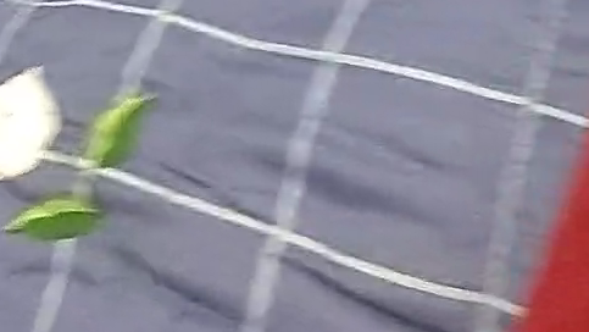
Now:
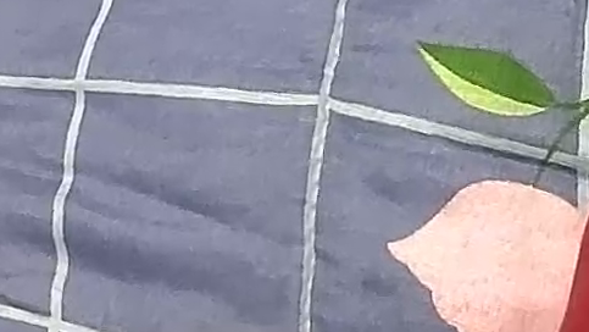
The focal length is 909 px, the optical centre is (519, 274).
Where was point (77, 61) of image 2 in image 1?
[321, 39]
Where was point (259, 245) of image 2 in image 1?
[473, 197]
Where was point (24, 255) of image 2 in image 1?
[258, 175]
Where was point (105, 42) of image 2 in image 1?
[347, 29]
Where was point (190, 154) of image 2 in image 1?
[418, 123]
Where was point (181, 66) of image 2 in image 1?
[414, 59]
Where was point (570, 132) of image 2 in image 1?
out of view
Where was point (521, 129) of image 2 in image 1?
out of view
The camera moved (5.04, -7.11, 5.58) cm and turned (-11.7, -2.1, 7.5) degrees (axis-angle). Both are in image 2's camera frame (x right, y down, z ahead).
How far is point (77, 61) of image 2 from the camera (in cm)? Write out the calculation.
Same point in image 1: (321, 39)
Lens distortion: too large to triangulate
Depth by eye ≈ 22.1 cm
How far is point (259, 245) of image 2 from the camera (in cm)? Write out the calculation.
Same point in image 1: (473, 197)
Lens distortion: too large to triangulate
Depth by eye ≈ 21.2 cm
